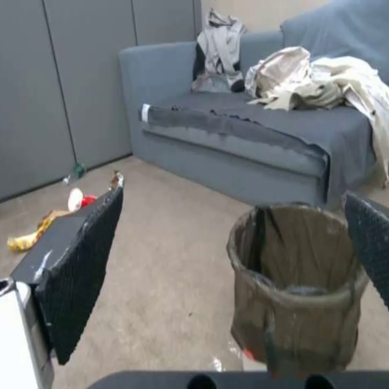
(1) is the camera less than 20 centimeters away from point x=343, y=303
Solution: nope
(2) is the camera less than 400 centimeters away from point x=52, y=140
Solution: yep
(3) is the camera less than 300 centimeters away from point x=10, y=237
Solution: yep
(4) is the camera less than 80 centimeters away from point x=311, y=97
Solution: nope
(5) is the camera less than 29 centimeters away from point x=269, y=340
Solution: nope
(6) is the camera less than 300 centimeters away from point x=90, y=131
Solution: yep
